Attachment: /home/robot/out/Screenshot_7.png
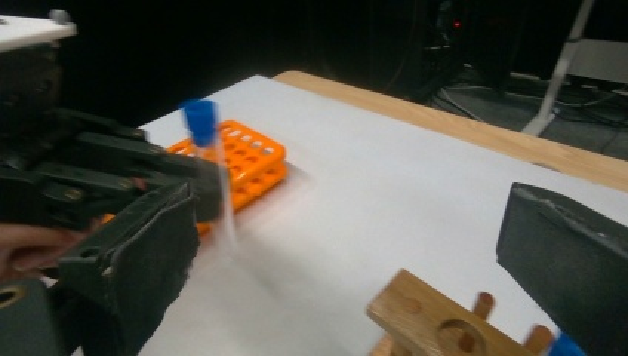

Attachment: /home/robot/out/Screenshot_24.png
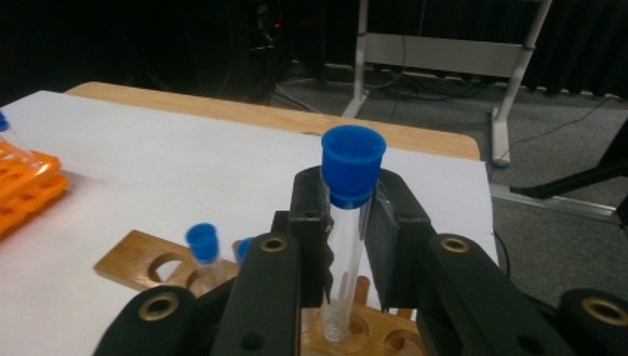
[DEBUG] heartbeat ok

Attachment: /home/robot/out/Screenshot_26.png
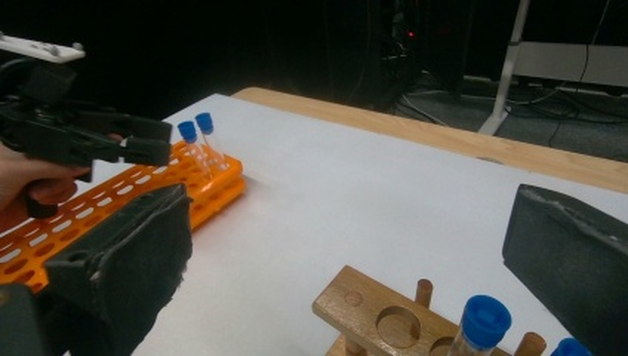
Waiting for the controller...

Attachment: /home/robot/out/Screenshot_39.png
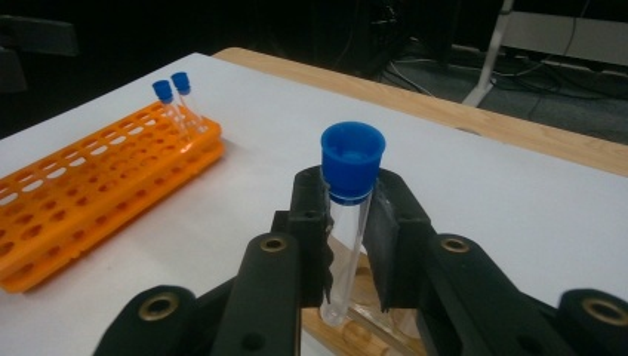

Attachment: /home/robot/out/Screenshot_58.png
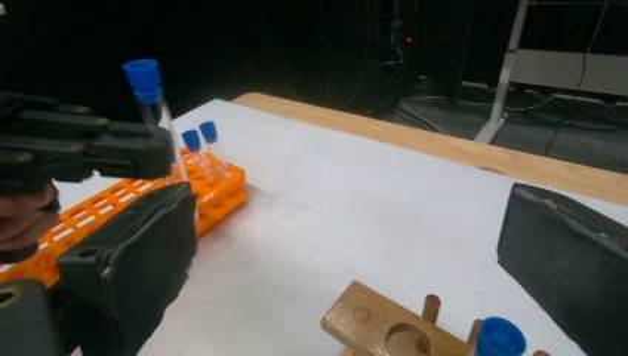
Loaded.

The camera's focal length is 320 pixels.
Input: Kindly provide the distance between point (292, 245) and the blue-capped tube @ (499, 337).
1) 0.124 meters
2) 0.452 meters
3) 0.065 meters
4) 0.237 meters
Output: 4
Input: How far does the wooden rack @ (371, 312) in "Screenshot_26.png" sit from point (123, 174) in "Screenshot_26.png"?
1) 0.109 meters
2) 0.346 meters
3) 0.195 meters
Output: 2
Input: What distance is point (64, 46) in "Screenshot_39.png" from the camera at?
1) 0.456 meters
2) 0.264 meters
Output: 2
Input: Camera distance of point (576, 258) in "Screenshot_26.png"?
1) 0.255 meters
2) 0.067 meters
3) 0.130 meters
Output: 2
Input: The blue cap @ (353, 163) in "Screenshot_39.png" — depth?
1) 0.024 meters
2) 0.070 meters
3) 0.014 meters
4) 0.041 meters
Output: 2
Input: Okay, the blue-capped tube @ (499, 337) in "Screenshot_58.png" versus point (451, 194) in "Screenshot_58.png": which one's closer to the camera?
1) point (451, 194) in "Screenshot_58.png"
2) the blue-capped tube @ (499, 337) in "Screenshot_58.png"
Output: 2
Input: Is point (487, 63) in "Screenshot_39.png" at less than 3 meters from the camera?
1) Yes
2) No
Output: 1
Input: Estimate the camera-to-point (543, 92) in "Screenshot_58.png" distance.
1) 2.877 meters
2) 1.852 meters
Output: 2
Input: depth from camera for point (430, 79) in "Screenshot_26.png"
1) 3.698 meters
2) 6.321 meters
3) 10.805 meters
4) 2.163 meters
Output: 4
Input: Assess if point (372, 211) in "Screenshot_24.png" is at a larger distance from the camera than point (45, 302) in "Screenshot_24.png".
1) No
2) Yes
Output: 1
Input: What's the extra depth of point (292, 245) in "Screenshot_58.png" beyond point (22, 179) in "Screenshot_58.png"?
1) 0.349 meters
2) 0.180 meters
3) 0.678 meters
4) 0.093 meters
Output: 2
